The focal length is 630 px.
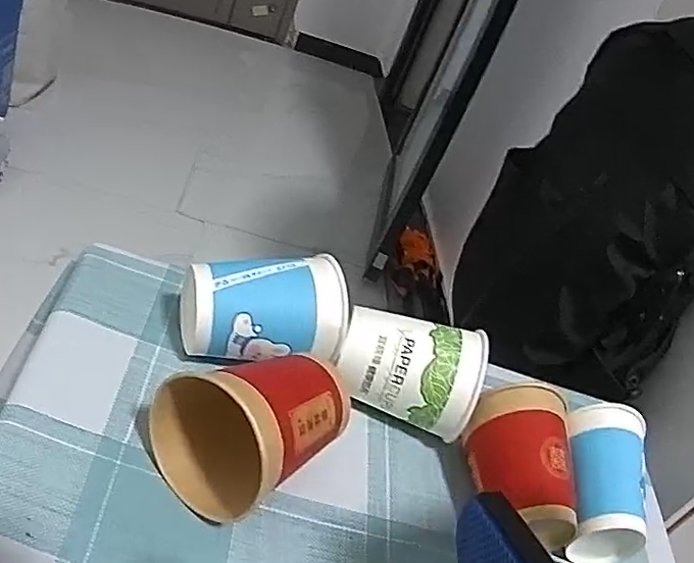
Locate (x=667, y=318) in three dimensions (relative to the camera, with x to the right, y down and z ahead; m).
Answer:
(0.307, 0.028, 0.541)

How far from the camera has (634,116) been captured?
0.535 m

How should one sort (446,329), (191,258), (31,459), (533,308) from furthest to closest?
(191,258) > (533,308) > (446,329) > (31,459)

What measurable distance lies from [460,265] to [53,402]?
1.878ft

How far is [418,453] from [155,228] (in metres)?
0.886

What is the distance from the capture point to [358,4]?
2.275 meters

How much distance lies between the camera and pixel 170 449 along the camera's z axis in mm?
281

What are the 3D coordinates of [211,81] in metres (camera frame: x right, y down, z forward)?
(-0.384, -0.606, 1.791)

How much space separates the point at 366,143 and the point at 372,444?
1.556m

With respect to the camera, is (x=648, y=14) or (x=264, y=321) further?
(x=648, y=14)

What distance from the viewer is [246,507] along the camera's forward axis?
0.252 m

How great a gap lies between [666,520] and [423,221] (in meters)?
0.951

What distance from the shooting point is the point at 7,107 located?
1.220 m

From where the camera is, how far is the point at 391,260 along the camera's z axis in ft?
4.009

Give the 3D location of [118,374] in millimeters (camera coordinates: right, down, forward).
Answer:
(-119, 49, 312)

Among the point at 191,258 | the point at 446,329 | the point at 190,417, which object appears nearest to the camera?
the point at 190,417

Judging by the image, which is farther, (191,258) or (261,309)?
(191,258)

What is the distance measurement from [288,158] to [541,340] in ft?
3.547

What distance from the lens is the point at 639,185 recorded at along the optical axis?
511mm

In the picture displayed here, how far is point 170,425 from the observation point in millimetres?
282

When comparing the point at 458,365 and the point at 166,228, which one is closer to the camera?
the point at 458,365

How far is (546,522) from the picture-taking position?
0.297 metres

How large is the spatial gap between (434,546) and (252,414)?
0.457 ft
